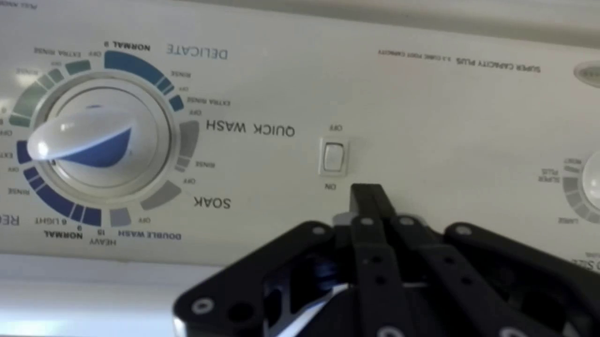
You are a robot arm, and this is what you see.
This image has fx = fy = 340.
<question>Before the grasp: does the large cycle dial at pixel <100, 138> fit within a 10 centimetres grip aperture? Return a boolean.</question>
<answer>true</answer>
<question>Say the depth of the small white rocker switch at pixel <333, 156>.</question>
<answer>~18.7 centimetres</answer>
